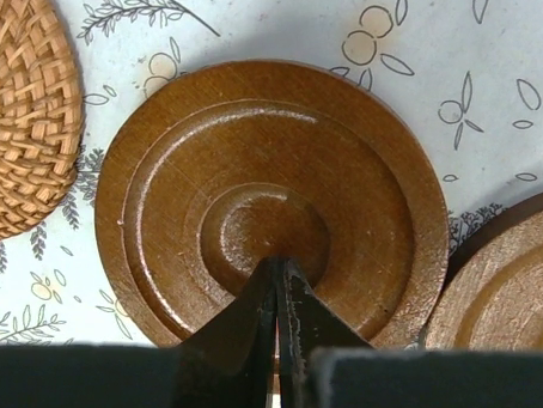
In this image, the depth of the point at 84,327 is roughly 17.8 cm.
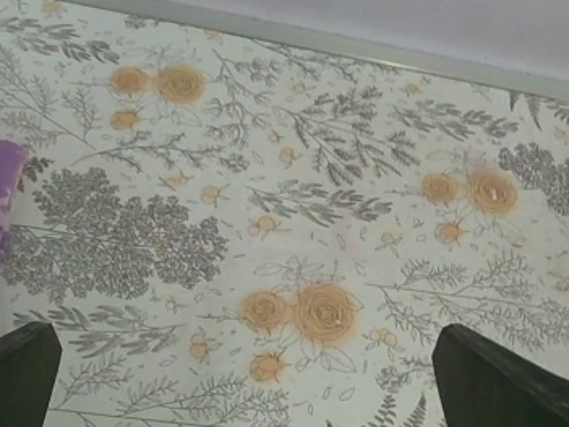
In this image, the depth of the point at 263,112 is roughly 50.6 cm.
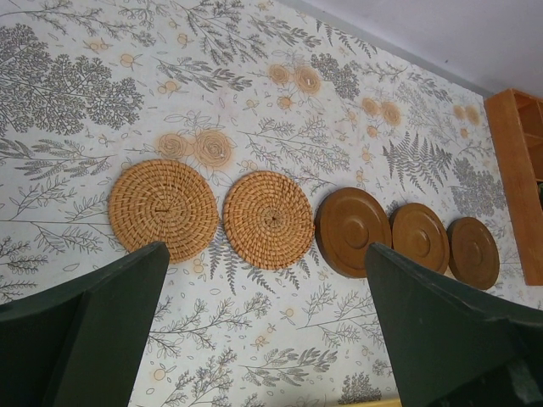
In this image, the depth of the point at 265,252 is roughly 33.9 cm.
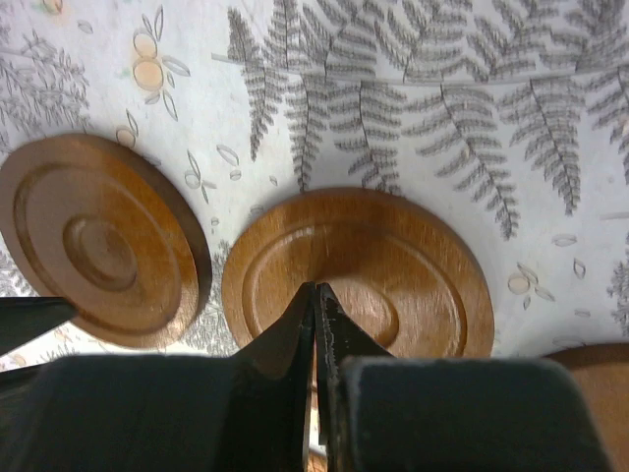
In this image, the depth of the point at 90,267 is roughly 18.7 cm.
